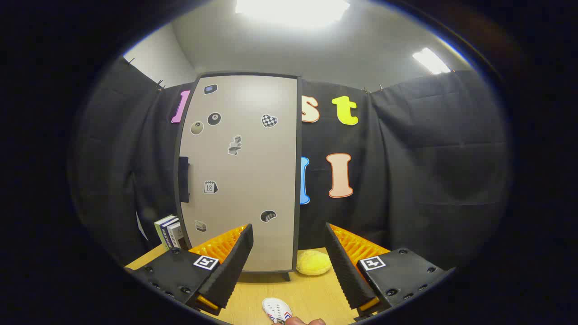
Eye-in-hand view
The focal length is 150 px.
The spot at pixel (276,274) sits 47.2 centimeters from the camera.
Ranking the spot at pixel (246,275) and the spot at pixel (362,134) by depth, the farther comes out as the spot at pixel (362,134).
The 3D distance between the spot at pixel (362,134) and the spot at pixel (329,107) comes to 32.7 centimeters.
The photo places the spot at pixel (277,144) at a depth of 42.1 centimeters.
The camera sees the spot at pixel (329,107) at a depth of 98.4 centimeters.
